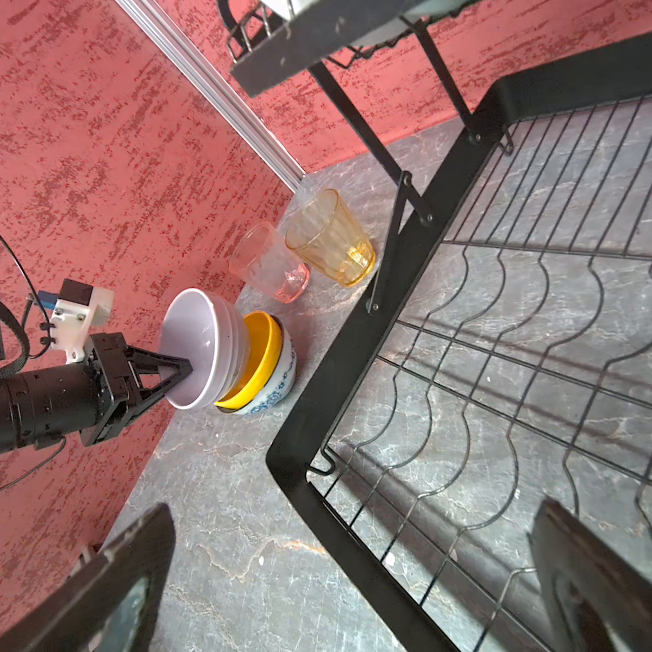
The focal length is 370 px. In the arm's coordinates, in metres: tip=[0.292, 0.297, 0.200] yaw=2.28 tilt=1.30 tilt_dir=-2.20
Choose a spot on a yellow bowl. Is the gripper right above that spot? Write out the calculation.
Yellow bowl: pixel (265, 333)
Going straight down, the gripper lands at: (556, 605)
Offset right in the image ≈ -0.203 m
Offset up in the image ≈ 0.243 m
Image right, in the arm's axes = (cos(yaw), sin(yaw)) = (cos(2.28), sin(2.28)) = (-0.651, 0.759)
Image up, in the arm's axes = (-sin(yaw), cos(yaw)) = (-0.759, -0.651)
Move = offset right × image right + offset up × image up = -0.203 × (-0.651, 0.759) + 0.243 × (-0.759, -0.651) = (-0.052, -0.312) m
Goal = tip + move = (0.292, 0.297) + (-0.052, -0.312) = (0.240, -0.015) m
Distance to move = √((-0.052)² + (-0.312)²) = 0.316 m
Lined up (within 0.02 m)? 0.316 ≥ 0.02, so no
